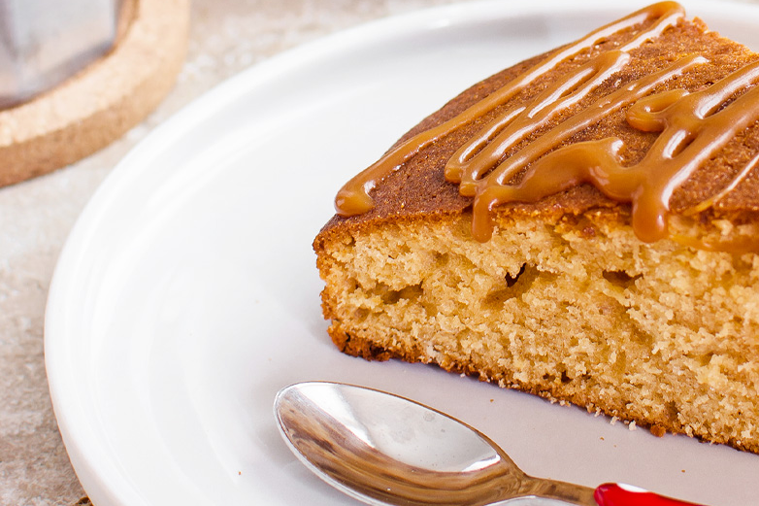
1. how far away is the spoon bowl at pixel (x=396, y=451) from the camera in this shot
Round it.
28 cm.
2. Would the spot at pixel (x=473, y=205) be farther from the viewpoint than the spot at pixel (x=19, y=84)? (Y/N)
N.
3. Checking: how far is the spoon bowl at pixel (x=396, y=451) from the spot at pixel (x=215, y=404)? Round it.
3 cm.
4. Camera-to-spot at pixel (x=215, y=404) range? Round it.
29 cm.
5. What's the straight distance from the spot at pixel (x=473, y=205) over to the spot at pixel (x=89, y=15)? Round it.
9 cm.
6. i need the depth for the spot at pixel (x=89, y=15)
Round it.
34 cm.
